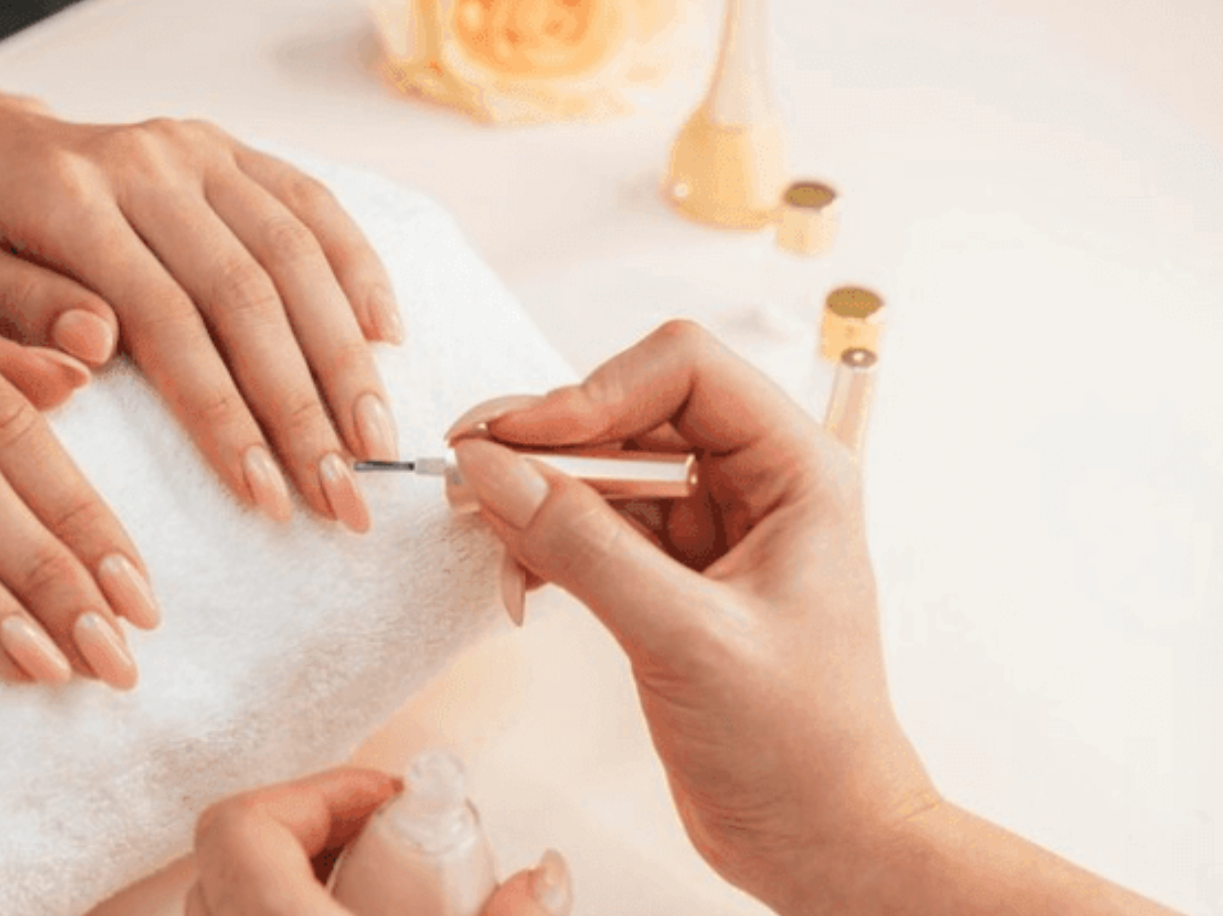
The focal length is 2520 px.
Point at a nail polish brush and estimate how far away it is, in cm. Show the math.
Position in the image: (570, 464)
Edge pixels: (354, 464), (694, 473)
Span in pixels = √((694 − 354)² + (473 − 464)²) = 340 px
True span ≈ 8.2 cm
Distance from the camera = focal length × true span ÷ span in pixels = 2520 × 8.2 ÷ 340 = 60.8 cm
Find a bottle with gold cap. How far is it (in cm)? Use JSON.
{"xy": [734, 120], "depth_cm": 77.6}
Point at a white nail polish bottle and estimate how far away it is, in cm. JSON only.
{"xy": [422, 872], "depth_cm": 53.8}
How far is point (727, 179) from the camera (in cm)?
78.6
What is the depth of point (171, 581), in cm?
59.7
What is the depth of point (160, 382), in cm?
63.0
